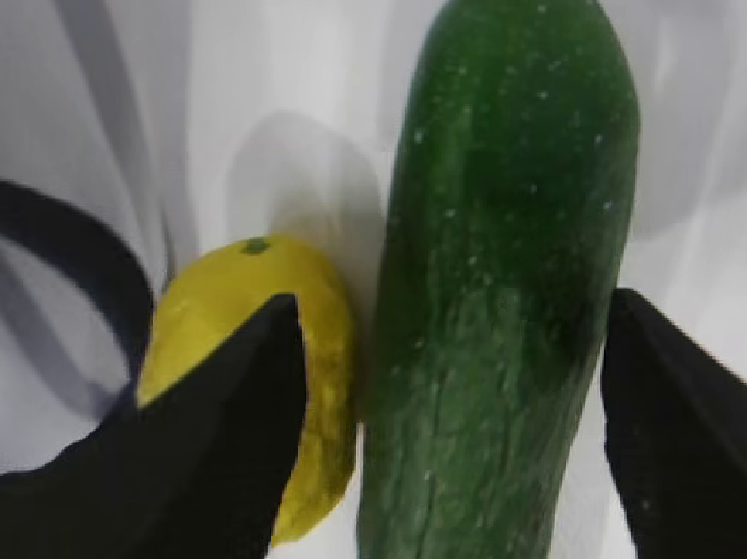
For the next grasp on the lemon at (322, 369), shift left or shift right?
left
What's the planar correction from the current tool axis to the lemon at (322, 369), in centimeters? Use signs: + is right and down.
[-3.0, 3.6]
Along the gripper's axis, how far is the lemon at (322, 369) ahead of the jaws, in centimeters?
3.8
